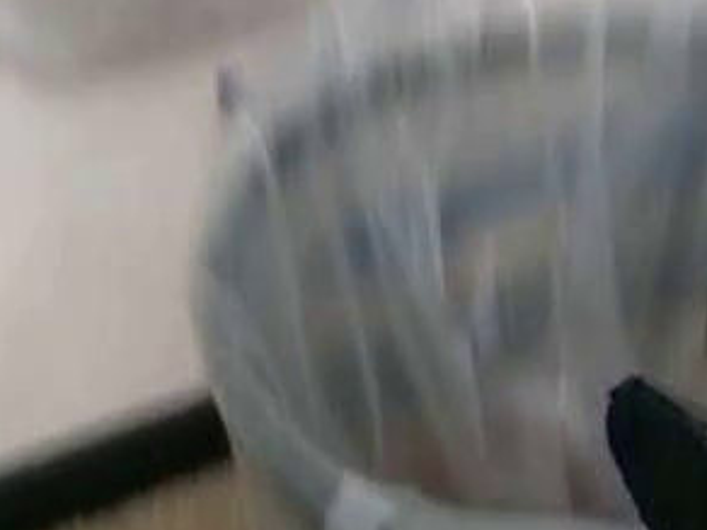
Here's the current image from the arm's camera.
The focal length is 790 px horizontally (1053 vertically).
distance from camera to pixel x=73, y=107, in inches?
From the lens, pixel x=73, y=107 is about 16.4 inches away.

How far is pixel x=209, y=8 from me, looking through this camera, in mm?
From where the picture was taken, pixel x=209, y=8 is about 426 millimetres away.

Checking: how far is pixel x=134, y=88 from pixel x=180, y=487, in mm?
Between pixel x=134, y=88 and pixel x=180, y=487, the distance is 209 millimetres.

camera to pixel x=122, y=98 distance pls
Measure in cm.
The estimated depth of pixel x=122, y=98 from the camera is 42.7 centimetres.

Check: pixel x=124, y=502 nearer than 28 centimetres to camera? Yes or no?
No

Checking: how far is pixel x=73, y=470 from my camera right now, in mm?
Pixel x=73, y=470 is at a depth of 485 millimetres.

